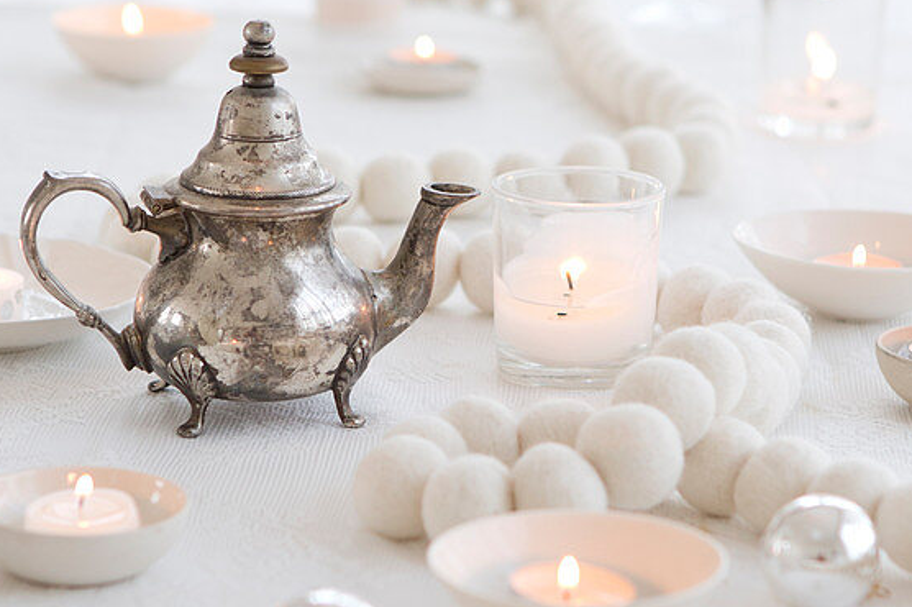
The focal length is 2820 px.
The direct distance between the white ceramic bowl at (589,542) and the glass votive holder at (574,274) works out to 0.203 m.
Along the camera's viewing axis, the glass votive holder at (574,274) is 1.050 m out.
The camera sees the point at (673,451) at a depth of 0.920 m.
